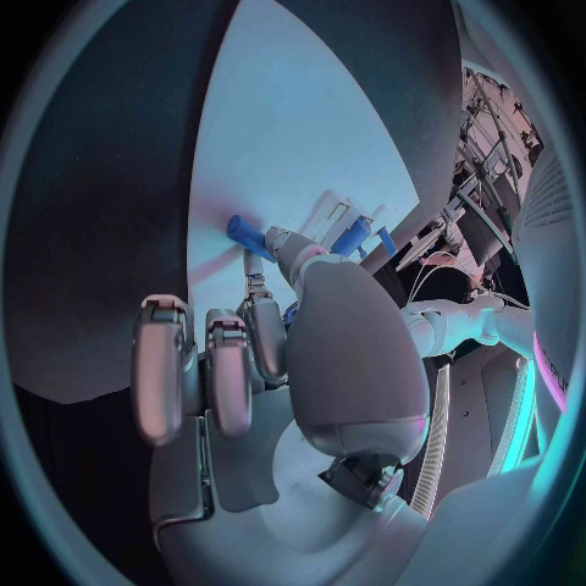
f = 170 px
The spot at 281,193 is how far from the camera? around 109 millimetres
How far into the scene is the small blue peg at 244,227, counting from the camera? around 105 millimetres
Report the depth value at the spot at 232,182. around 84 millimetres
